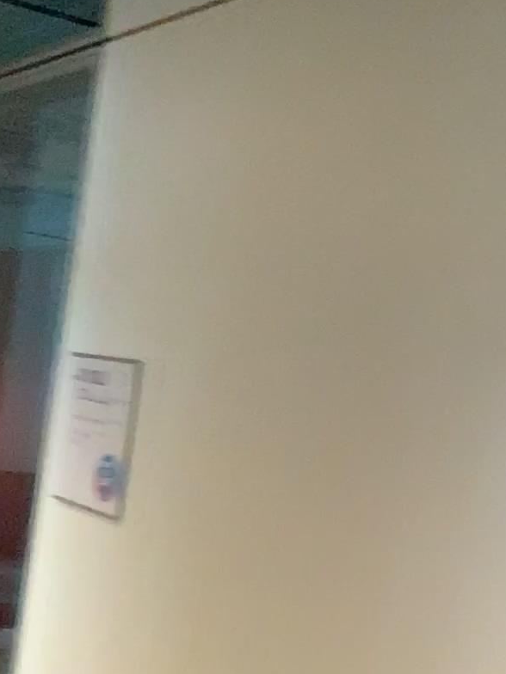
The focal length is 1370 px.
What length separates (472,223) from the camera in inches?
48.5

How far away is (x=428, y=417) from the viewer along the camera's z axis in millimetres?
1247

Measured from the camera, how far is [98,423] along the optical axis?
181 cm

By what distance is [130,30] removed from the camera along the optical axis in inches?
74.9

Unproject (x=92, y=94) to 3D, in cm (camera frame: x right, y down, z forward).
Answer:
(-23, -34, 197)

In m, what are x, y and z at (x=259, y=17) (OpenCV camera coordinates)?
(0.01, -0.36, 1.60)

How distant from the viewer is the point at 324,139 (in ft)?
4.76

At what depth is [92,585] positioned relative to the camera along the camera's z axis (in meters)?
1.77

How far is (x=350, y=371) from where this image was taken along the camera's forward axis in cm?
136

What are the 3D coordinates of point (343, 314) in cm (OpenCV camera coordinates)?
(9, -2, 138)

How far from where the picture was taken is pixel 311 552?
4.47 ft

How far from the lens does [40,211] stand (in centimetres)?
237
